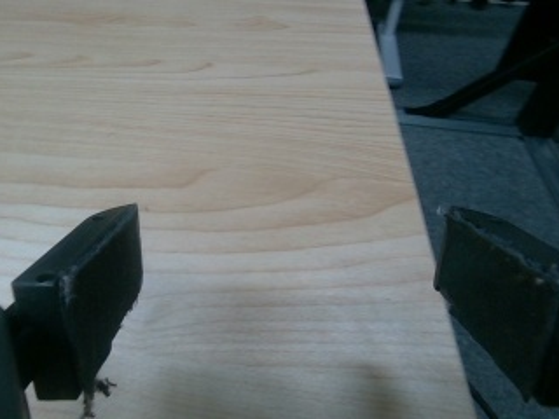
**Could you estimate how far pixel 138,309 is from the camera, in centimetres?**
12.4 cm

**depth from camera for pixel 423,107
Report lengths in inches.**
55.4 in

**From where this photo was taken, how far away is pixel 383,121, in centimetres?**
20.8 cm

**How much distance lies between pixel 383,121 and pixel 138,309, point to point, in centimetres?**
15.6 cm

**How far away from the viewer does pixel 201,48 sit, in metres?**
0.251 m

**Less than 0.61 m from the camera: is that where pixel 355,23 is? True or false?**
True

